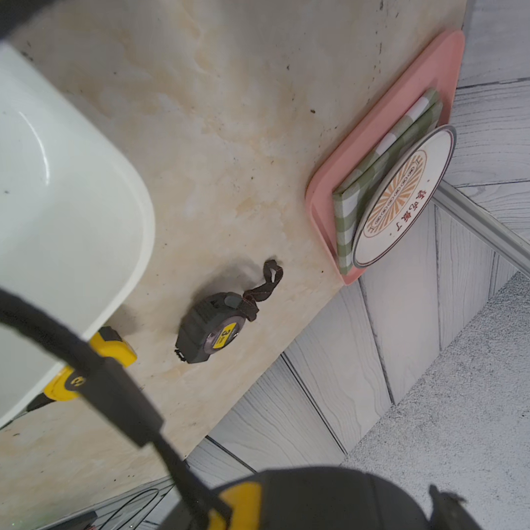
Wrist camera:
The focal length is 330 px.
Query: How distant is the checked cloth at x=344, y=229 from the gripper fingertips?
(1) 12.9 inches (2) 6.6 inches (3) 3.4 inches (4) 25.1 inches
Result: (1) 12.9 inches
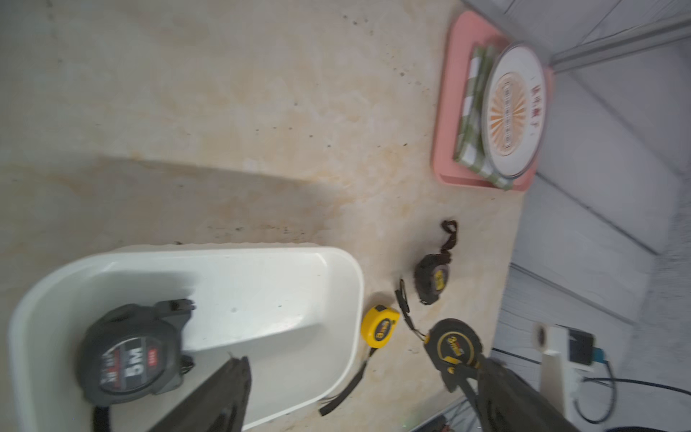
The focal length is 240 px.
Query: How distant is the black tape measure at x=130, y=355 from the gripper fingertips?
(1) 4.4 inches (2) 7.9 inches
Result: (2) 7.9 inches
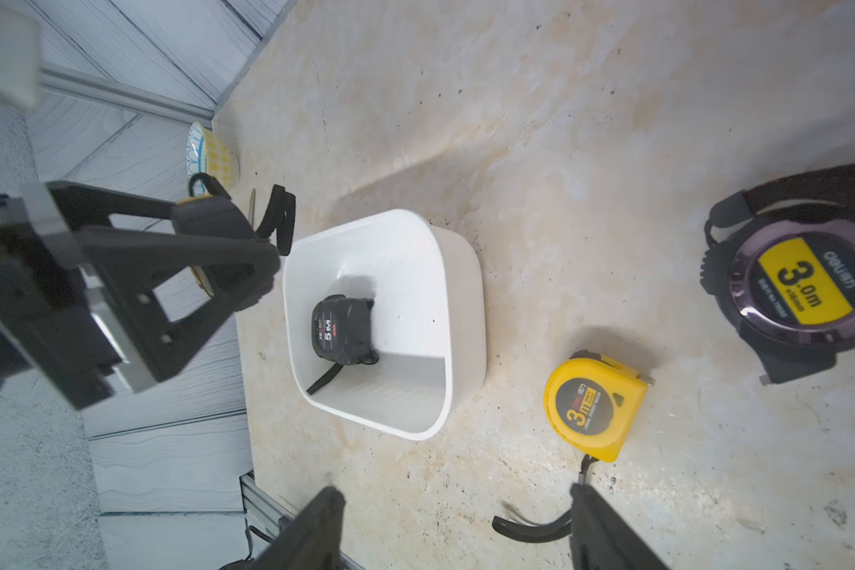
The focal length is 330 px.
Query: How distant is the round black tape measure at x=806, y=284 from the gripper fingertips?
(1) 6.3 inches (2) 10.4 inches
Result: (1) 6.3 inches
